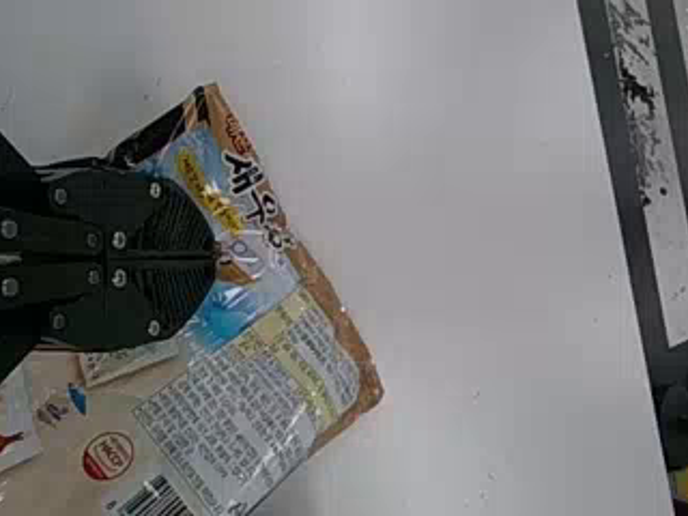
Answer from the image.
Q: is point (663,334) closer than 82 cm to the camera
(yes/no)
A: No
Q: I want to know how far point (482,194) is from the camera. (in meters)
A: 0.321 m
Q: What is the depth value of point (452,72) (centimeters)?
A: 32.1 cm
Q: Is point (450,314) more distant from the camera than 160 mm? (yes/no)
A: Yes
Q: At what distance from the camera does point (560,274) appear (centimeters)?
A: 35.6 cm
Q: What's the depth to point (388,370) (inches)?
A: 10.3 in
